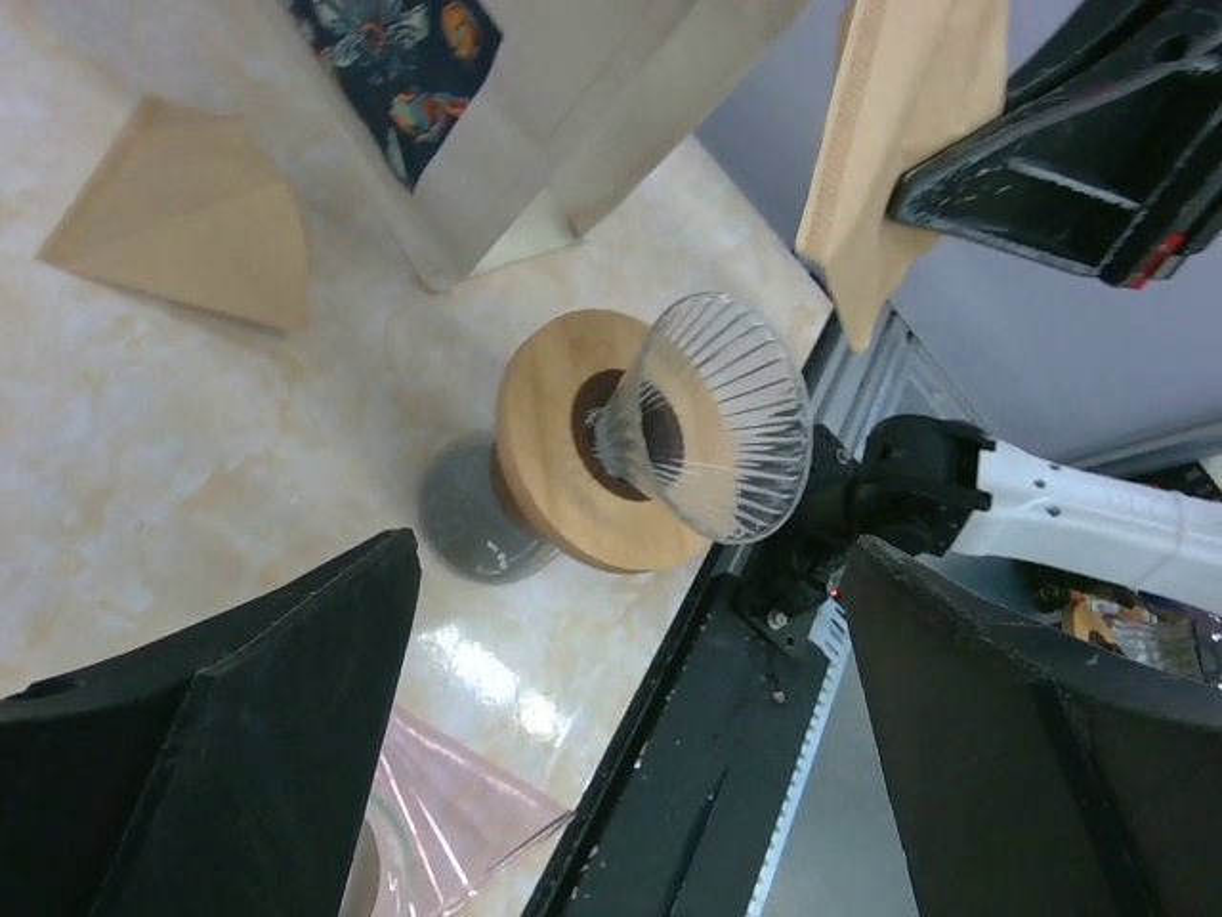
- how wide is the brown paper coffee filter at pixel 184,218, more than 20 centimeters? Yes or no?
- No.
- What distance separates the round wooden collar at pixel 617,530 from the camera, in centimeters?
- 31.1 centimeters.
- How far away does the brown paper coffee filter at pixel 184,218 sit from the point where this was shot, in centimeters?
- 36.4 centimeters.
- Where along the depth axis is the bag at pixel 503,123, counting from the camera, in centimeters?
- 38.1 centimeters.
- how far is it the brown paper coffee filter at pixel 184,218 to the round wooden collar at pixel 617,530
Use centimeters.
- 26.5 centimeters.
